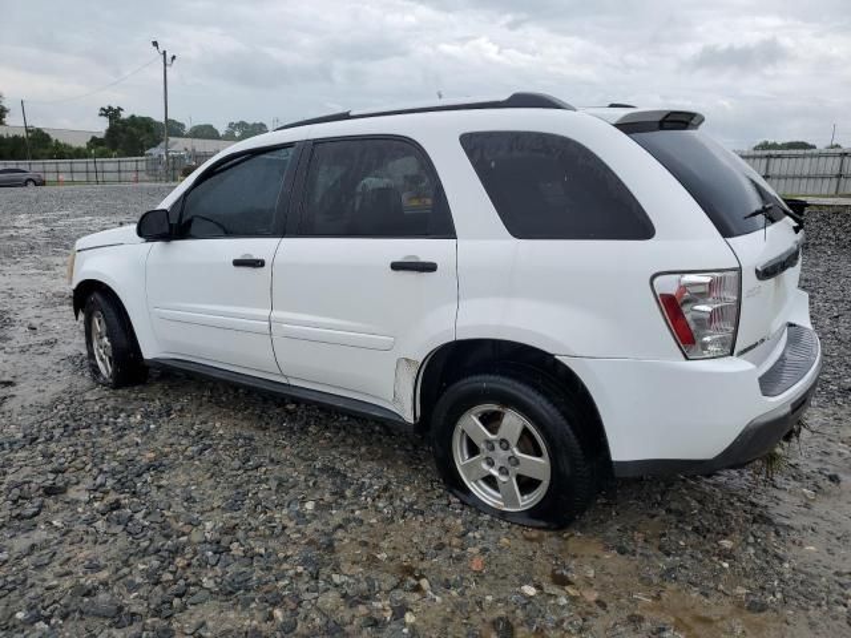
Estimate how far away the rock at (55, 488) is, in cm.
338.2
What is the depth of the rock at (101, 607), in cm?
251.0
